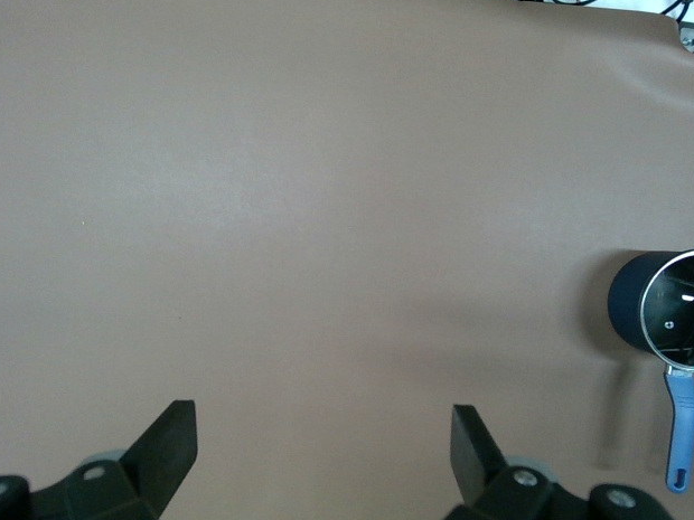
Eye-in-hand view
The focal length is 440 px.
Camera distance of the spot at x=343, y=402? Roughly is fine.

The depth is 68 cm.

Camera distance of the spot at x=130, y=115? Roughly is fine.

The depth is 66 cm.

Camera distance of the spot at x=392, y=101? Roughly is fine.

The depth is 66 cm.

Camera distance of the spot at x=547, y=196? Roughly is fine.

The depth is 67 cm.

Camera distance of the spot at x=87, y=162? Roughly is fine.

The depth is 67 cm.

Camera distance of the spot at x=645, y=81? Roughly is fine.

The depth is 66 cm.

